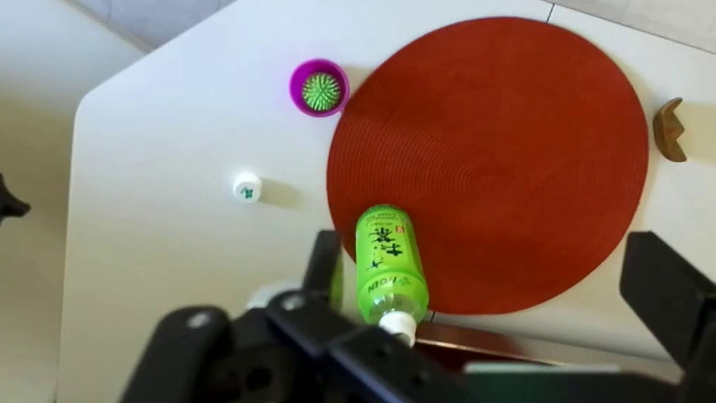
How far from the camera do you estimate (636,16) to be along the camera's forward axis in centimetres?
117.7

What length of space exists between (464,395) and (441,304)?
59.5 centimetres

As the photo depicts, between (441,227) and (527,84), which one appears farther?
(441,227)

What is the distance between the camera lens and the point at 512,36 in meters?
0.53

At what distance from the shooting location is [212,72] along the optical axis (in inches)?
21.63

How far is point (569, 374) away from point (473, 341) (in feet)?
1.88

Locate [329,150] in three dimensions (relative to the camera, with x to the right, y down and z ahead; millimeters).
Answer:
(-31, -57, 585)

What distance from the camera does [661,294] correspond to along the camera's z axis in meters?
0.14

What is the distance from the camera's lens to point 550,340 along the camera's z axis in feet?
2.29

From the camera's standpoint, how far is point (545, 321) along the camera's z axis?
684mm

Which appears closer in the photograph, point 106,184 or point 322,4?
point 322,4

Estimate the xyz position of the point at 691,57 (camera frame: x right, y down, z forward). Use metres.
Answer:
(0.349, -0.150, 0.530)

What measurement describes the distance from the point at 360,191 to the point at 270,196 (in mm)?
104

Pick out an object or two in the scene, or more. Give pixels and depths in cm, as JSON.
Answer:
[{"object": "red placemat", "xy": [501, 147], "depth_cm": 57.3}, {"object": "magenta cup", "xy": [295, 87], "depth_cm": 52.5}]

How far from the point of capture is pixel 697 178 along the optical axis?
1.922 feet

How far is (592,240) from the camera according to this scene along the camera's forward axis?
2.037 feet

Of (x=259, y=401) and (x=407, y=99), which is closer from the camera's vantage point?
(x=259, y=401)
